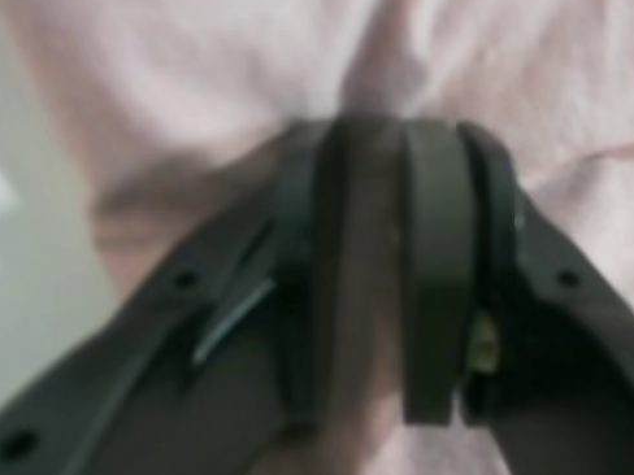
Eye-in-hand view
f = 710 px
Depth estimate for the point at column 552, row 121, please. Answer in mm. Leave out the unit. 135
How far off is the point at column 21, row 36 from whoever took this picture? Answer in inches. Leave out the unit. 4
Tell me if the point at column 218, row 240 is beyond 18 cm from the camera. nope
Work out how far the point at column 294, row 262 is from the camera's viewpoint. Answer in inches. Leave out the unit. 3
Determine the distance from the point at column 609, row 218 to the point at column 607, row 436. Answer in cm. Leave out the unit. 9
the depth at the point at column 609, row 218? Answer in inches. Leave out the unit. 6
